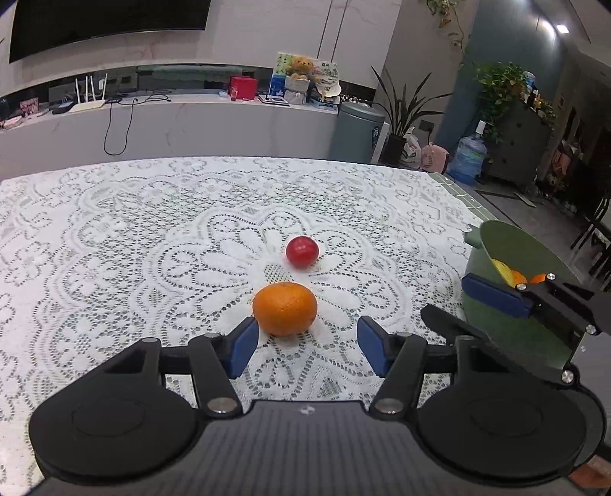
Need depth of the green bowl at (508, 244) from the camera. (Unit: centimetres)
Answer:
30.1 cm
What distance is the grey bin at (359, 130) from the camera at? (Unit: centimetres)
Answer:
137.9 cm
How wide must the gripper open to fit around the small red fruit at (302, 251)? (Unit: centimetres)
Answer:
3.1 cm
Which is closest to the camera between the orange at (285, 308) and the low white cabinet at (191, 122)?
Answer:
the orange
